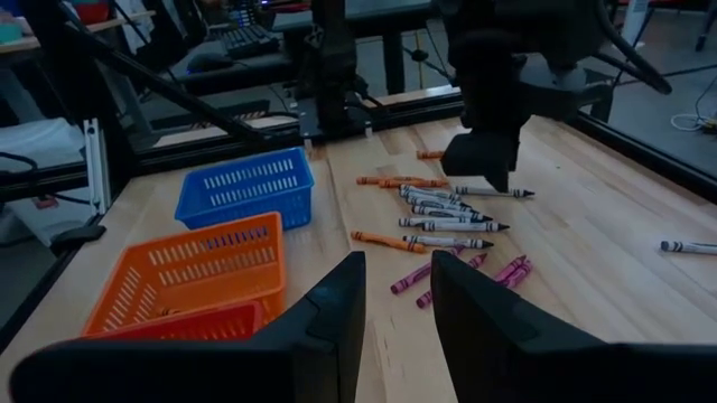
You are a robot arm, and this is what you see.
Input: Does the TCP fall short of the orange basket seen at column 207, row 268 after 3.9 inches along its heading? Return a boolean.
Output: True
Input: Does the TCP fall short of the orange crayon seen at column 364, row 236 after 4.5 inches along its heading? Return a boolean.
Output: True
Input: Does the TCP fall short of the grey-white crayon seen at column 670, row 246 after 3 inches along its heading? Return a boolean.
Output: True
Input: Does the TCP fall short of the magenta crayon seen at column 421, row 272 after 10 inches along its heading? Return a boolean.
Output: False
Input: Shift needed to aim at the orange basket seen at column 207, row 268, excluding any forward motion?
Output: It needs 6.7 inches left and 5.5 inches down.
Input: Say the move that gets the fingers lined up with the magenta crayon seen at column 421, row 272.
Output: Move 1.8 inches right and 5.1 inches down.
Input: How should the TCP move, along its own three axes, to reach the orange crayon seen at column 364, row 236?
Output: In the end effector's own frame, reaching the orange crayon seen at column 364, row 236 takes a move of 0.3 inches left, 4.7 inches down and 10.5 inches forward.
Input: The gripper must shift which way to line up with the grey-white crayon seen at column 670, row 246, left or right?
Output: For the grey-white crayon seen at column 670, row 246, it's right.
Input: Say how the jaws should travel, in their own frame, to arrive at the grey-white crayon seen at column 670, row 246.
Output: The fingertips will meet the grey-white crayon seen at column 670, row 246 after a gripper-frame move of 10.8 inches right, 4.0 inches down and 8.1 inches forward.
